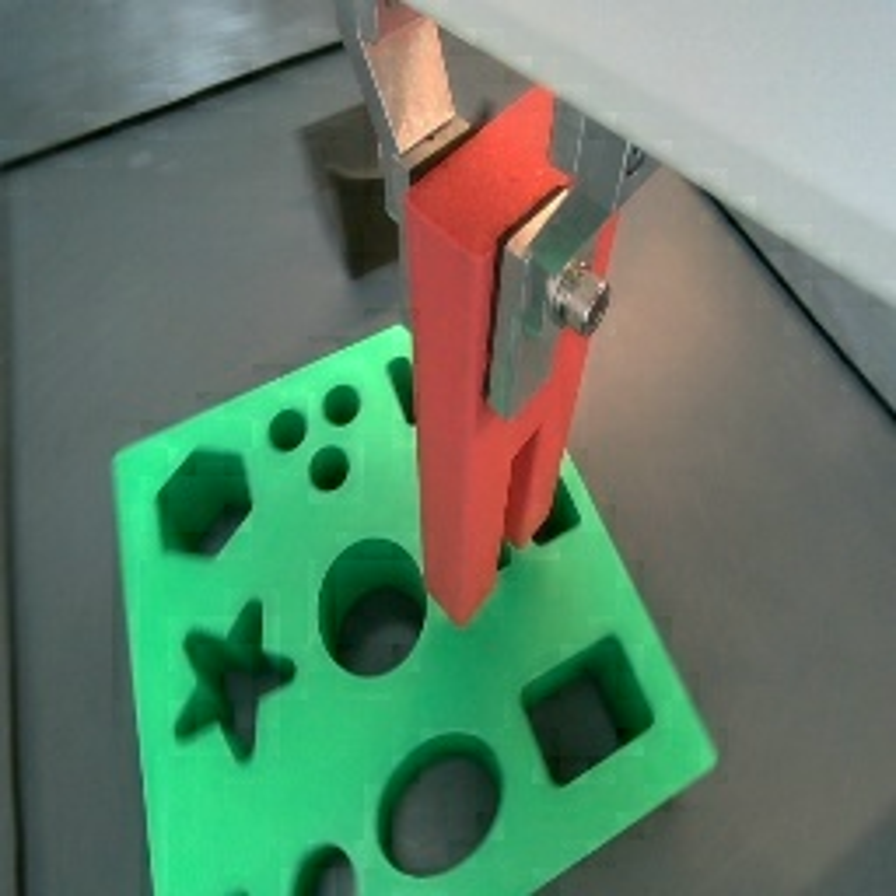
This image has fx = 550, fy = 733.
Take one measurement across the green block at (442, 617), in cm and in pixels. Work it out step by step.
Actual size ≈ 22.9 cm
Edges: (140, 754), (609, 543)
Size in pixels = √((609 - 140)² + (754 - 543)²) = 514 px
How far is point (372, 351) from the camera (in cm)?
32.5
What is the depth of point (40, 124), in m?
0.504
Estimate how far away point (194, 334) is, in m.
0.399
